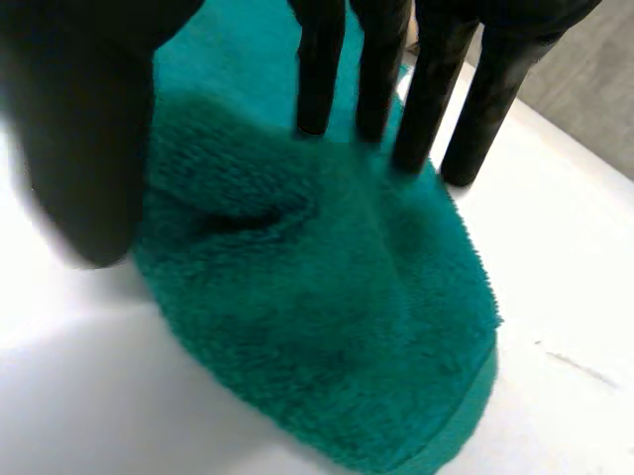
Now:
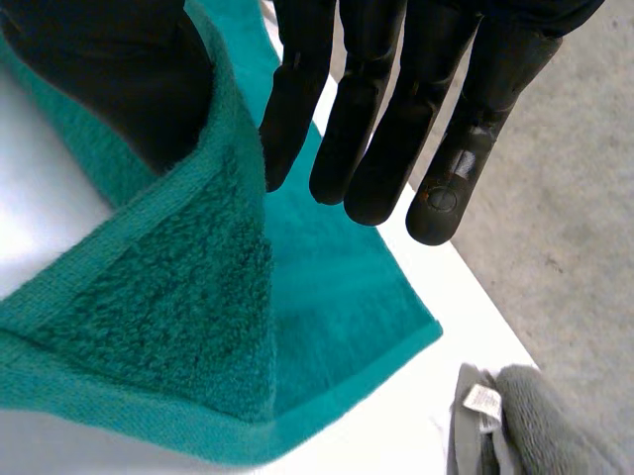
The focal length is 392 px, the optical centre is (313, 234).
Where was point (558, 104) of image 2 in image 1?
out of view
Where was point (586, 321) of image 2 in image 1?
out of view
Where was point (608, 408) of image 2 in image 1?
out of view
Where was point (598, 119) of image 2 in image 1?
out of view
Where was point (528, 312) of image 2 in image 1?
out of view
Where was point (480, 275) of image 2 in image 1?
out of view
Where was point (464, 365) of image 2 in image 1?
out of view
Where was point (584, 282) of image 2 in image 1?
out of view
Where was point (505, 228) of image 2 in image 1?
out of view
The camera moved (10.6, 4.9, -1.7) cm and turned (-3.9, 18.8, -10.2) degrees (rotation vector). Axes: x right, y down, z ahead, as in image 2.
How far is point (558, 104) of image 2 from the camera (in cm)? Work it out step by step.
Same point in image 1: out of view, so can't triangulate
Depth: about 55.4 cm
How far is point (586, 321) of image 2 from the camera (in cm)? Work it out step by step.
Same point in image 1: out of view, so can't triangulate
Depth: about 57.1 cm
